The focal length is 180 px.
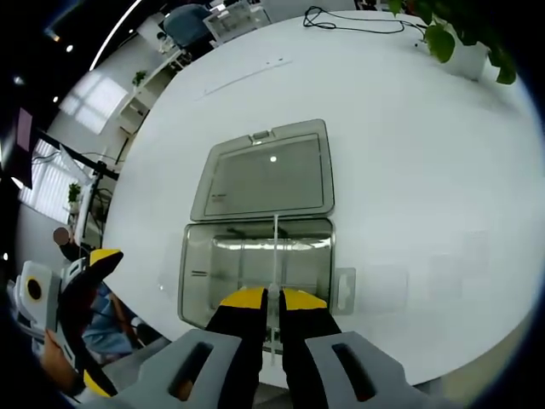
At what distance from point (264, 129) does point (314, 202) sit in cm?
16.0

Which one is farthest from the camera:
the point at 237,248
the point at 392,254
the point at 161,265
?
the point at 161,265

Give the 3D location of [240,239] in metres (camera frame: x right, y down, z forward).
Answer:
(-0.038, 0.037, 0.209)

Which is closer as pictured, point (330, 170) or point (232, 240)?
point (330, 170)

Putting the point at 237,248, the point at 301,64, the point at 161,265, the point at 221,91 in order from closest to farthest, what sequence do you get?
the point at 237,248 < the point at 161,265 < the point at 301,64 < the point at 221,91

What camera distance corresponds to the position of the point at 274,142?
209 millimetres

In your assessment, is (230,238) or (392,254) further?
(230,238)

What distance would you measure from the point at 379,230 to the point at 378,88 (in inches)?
8.81

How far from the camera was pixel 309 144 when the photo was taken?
0.188 m

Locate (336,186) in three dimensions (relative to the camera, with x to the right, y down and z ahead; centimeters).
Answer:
(6.9, -2.4, 18.5)

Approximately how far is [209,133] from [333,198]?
283 mm

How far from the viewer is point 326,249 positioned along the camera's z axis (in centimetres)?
16.7

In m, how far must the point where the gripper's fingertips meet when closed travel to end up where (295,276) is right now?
0.049

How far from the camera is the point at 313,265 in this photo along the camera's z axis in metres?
0.167

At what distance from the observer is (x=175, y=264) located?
0.244 meters

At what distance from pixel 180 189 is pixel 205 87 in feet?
1.187

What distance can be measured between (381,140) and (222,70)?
20.93 inches

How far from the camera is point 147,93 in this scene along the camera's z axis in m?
2.303

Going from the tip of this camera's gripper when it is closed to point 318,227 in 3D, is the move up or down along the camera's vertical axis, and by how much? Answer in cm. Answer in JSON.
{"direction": "up", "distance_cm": 4.7}

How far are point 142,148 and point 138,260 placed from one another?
408 mm

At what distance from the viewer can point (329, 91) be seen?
23.3cm

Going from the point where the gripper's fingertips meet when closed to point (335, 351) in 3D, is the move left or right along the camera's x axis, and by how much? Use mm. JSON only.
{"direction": "right", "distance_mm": 21}

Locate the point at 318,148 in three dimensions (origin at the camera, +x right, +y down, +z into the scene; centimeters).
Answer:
(4.8, -6.4, 18.0)

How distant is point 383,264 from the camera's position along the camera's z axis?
0.464ft

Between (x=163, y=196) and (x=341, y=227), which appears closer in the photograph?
(x=341, y=227)

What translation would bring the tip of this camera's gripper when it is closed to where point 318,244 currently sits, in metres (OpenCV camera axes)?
(0.041, -0.026, 0.046)

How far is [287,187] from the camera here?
0.590 feet
